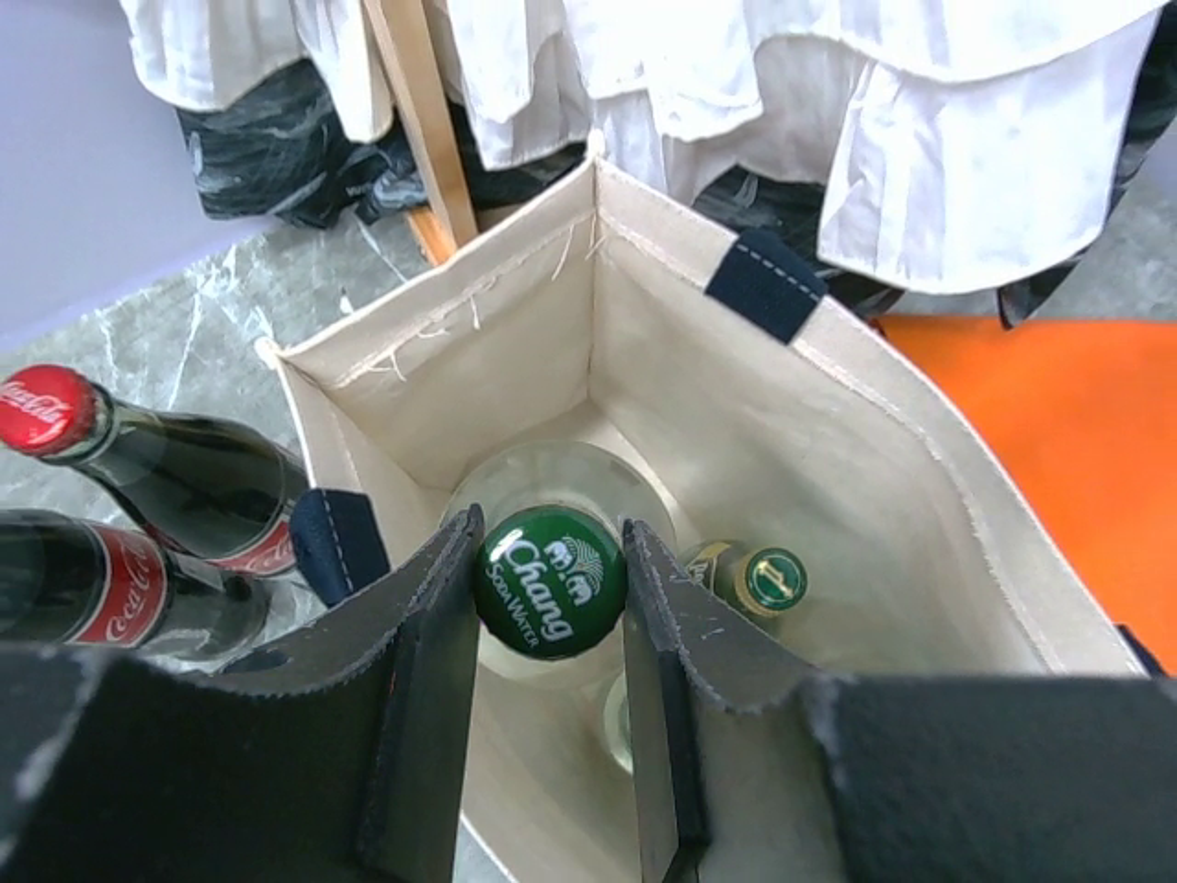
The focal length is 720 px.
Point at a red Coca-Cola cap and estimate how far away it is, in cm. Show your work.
Position in the image: (46, 400)
Endpoints: (47, 365), (47, 455)
Size in the image = 455 − 365 = 90 px
Real size ≈ 2.7 cm
Depth = focal length × real size / size in the image = 720 × 2.7 / 90 = 21.6 cm
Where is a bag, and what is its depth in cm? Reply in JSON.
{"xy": [611, 321], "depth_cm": 36.2}
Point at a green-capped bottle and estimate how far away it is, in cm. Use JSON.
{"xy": [528, 552], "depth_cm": 12.4}
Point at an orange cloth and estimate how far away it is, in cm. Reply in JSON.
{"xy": [1073, 400], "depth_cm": 47.7}
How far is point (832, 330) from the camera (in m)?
0.254
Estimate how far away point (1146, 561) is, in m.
0.443
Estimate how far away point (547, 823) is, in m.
0.239
